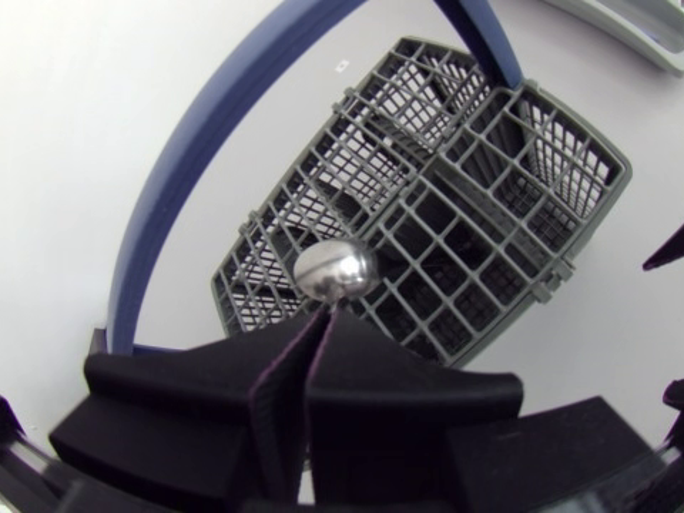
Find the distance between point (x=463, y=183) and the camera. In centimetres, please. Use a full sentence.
Seen from the camera, point (x=463, y=183) lies at a depth of 13.0 cm.
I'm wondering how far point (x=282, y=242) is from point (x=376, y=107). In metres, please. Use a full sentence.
Point (x=376, y=107) and point (x=282, y=242) sit about 0.092 m from each other.
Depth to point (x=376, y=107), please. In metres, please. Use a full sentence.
The depth of point (x=376, y=107) is 0.161 m.
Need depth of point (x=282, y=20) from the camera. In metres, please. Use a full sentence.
The depth of point (x=282, y=20) is 0.058 m.
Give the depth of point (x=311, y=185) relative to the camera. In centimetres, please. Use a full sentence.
Point (x=311, y=185) has a depth from the camera of 17.3 cm.
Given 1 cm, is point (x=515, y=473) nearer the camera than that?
No
